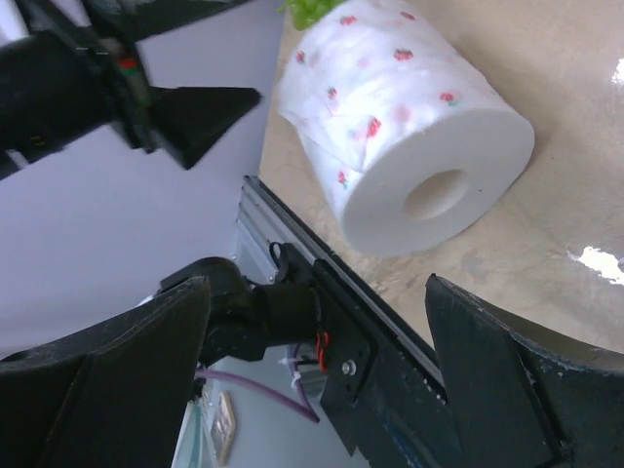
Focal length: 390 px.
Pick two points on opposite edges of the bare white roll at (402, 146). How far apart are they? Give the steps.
Real size ≈ 15.2 cm
Opposite edges: (301, 43), (475, 220)
Size in pixels = √((475 - 301)² + (220 - 43)²) = 248 px
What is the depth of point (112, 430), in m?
0.080
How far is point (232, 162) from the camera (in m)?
0.601
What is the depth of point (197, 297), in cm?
13.3
